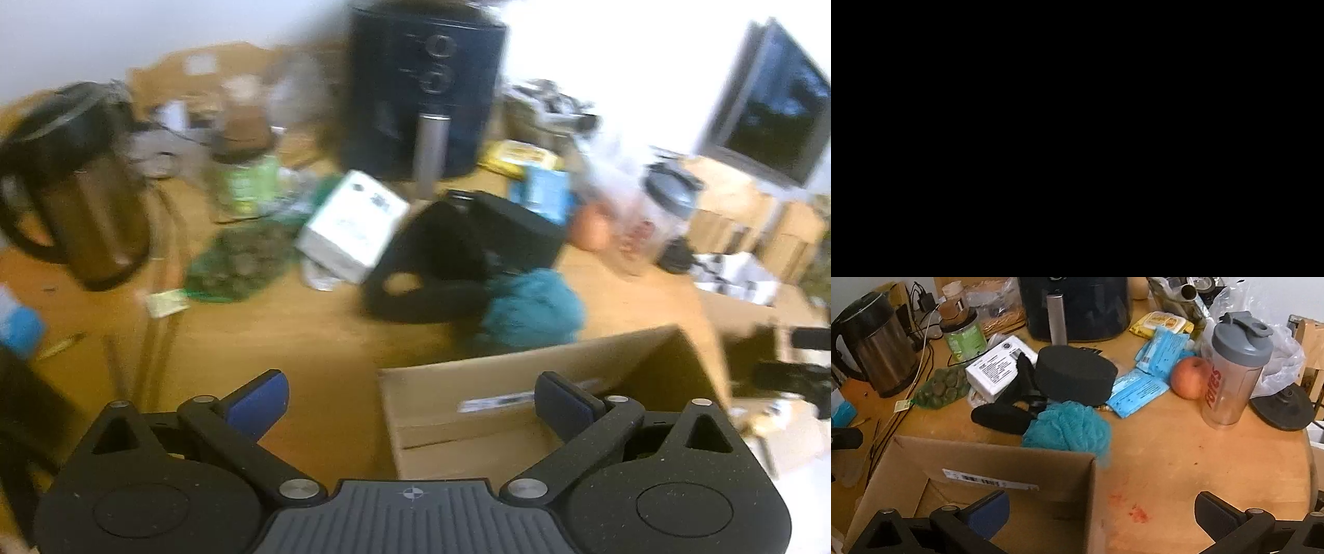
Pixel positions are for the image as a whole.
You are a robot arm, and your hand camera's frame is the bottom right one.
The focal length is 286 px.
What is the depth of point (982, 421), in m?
0.41
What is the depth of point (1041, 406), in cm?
38.7
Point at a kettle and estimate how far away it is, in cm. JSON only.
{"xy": [875, 344], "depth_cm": 47.7}
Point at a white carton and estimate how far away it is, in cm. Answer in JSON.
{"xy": [998, 368], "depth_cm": 49.8}
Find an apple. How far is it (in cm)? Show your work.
Location: (1188, 377)
Opposite edges: (1184, 399), (1195, 355)
Apparent size = sqrt((1195 - 1184)^2 + (399 - 355)^2) = 45 px
Actual size: about 7.9 cm
Distance = focal length * actual size / apparent size = 286 * 7.9 / 45 = 50.2 cm
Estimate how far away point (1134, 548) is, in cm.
33.5
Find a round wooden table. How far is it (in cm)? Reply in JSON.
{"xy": [1202, 464], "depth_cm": 40.6}
